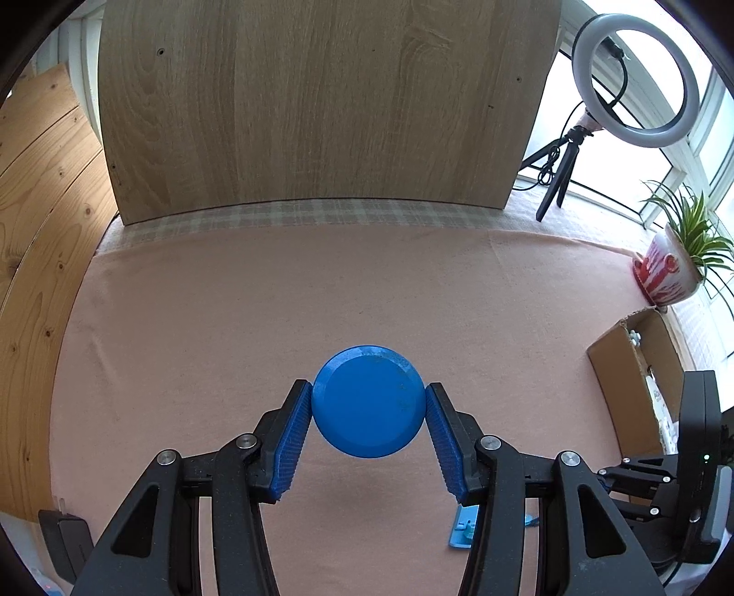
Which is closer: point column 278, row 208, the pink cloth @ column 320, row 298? The pink cloth @ column 320, row 298.
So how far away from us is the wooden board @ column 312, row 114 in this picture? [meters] Approximately 0.243 m.
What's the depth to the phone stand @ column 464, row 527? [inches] Approximately 6.0 in.
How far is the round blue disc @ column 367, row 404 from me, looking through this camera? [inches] Approximately 4.3 in.
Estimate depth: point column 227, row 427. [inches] Approximately 6.8 in.
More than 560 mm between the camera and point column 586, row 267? No.
